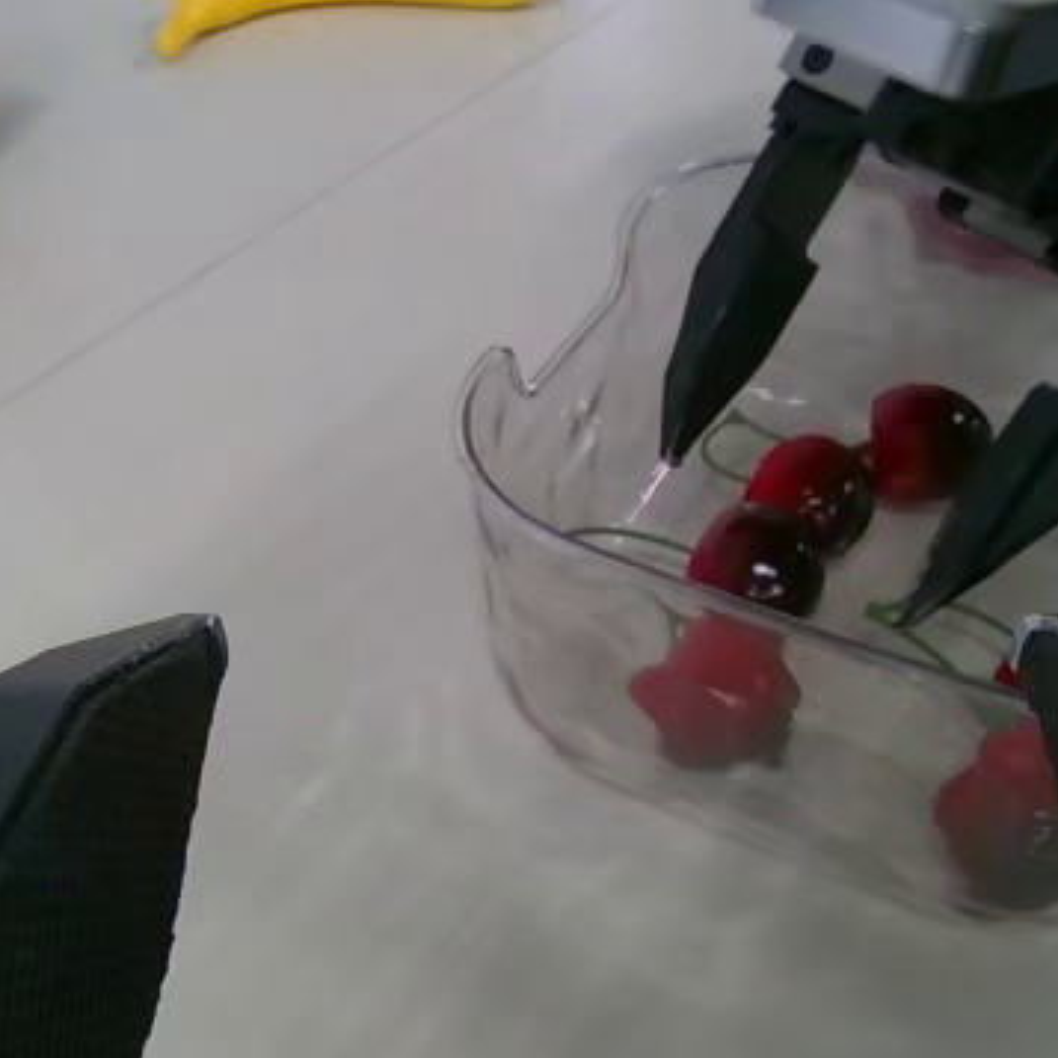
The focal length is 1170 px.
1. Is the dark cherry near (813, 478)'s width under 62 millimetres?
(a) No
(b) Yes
b
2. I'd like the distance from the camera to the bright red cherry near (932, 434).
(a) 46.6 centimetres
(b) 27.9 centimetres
b
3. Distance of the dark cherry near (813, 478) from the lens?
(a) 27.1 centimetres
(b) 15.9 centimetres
a
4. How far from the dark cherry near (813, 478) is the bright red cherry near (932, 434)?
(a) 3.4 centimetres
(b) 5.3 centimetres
a
